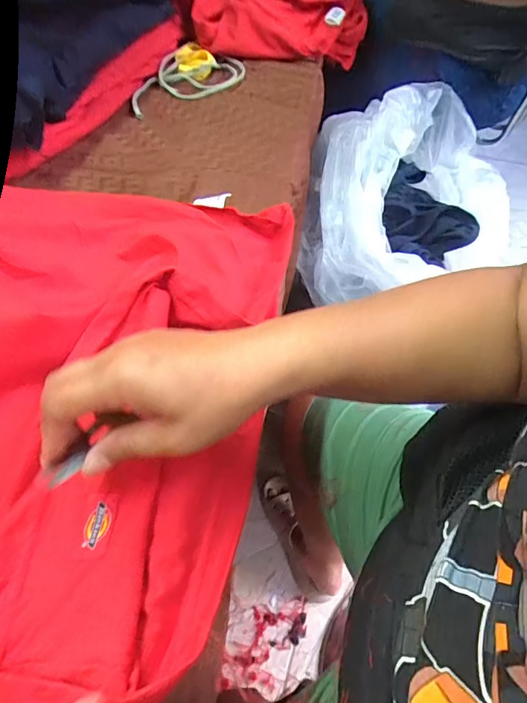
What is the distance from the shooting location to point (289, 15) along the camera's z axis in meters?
0.667

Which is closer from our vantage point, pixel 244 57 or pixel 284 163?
pixel 284 163

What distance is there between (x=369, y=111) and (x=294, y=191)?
36.5cm

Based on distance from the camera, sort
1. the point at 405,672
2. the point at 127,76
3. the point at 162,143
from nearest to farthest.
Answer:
1. the point at 405,672
2. the point at 162,143
3. the point at 127,76

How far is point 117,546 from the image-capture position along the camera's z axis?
0.860 ft

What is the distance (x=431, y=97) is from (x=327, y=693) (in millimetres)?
940

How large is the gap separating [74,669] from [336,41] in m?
0.827

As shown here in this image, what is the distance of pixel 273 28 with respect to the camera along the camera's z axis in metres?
0.649

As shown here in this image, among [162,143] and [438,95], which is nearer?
[162,143]

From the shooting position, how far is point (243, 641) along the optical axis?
80.9cm

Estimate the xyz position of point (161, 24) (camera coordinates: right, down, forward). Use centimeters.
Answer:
(-14.7, -47.4, 63.3)

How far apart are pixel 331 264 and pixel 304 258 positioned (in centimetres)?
8.9

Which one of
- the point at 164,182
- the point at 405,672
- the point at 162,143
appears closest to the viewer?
the point at 405,672

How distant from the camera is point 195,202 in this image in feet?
1.454

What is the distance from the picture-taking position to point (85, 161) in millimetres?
498

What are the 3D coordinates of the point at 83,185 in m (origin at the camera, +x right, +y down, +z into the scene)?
(-0.198, -0.183, 0.481)

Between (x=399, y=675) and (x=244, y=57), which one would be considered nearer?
(x=399, y=675)

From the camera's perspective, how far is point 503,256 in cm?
155.0

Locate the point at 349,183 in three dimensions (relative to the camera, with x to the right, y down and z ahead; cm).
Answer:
(10.1, -19.7, 51.4)

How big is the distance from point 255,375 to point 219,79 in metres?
0.568

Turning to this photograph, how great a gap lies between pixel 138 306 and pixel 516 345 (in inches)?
10.15

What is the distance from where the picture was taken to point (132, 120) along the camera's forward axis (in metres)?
0.570

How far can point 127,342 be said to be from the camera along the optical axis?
23.2 centimetres
